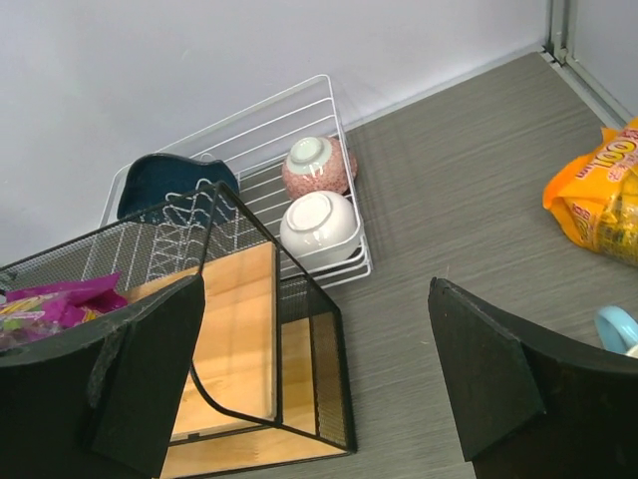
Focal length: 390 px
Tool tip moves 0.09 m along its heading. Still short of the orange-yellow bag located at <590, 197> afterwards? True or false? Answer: True.
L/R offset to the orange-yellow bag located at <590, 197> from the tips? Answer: 0.251 m right.
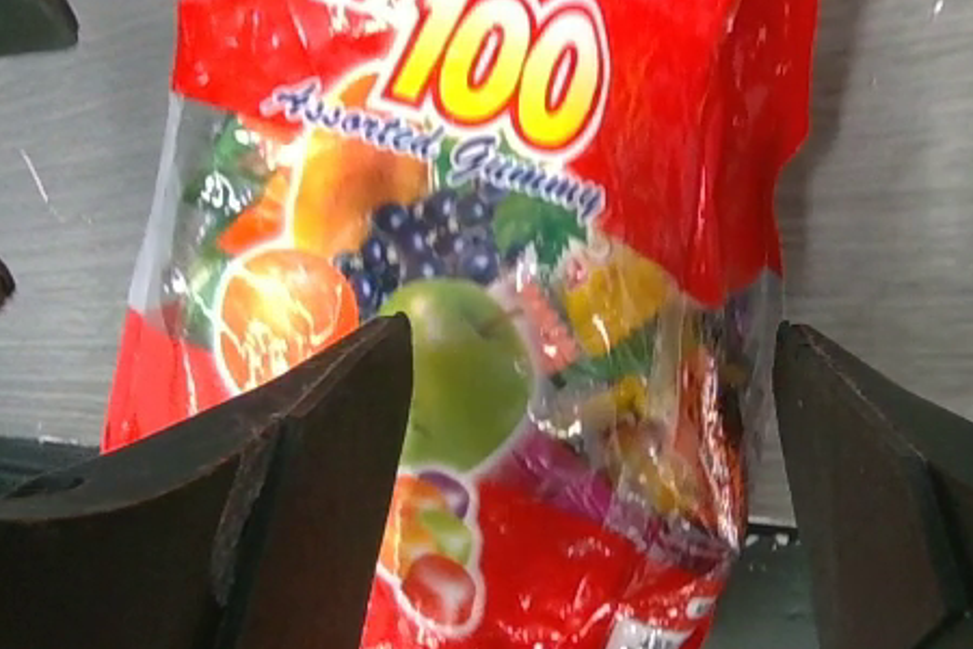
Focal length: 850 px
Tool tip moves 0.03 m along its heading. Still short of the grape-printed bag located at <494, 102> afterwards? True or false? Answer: True.
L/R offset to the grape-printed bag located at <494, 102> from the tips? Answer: 0.019 m left.
